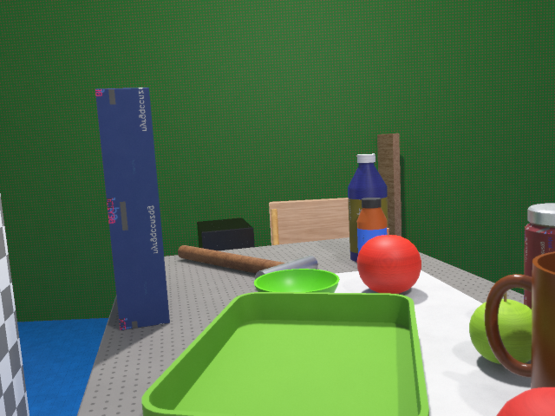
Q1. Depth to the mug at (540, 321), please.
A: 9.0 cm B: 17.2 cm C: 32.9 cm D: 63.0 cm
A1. C

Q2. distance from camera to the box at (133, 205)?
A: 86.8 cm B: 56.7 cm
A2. B

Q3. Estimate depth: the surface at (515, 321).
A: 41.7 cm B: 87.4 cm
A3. A

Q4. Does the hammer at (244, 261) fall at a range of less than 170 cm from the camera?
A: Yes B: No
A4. A

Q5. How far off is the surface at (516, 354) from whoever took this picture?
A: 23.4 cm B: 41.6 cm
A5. B

